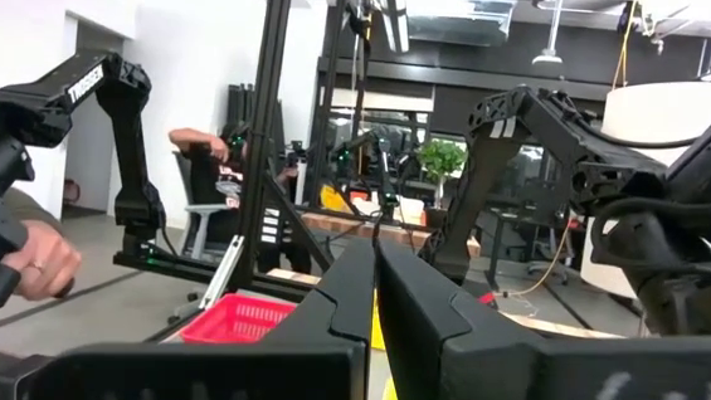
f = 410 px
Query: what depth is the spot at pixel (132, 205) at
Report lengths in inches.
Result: 31.0
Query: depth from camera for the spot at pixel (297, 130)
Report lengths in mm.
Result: 3539
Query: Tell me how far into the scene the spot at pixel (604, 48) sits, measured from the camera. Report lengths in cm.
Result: 353.9
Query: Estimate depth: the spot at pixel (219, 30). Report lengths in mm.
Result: 3835
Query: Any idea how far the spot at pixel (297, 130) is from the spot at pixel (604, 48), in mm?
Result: 2759
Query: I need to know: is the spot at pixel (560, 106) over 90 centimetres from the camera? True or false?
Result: False
